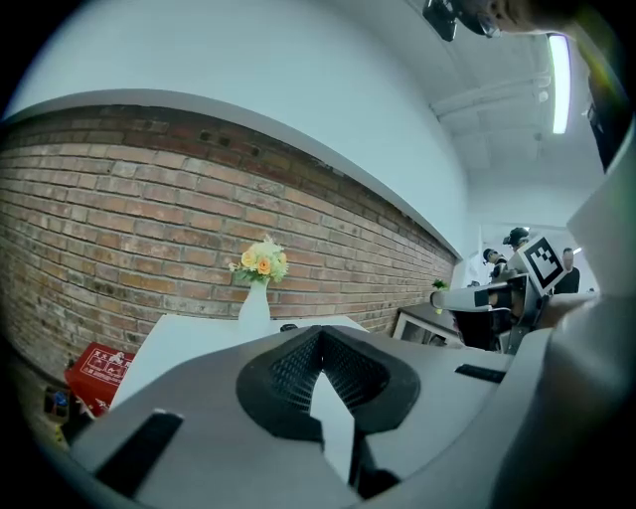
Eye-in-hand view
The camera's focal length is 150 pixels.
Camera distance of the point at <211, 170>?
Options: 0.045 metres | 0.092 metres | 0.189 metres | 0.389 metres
0.389 metres
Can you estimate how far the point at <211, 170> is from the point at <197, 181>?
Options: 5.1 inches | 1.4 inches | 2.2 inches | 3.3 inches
2.2 inches
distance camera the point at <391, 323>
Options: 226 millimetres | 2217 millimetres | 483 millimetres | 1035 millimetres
1035 millimetres
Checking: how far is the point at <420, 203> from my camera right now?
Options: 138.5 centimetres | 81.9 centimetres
81.9 centimetres
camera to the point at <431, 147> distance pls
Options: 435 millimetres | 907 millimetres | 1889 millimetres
907 millimetres
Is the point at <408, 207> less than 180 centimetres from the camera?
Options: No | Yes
Yes
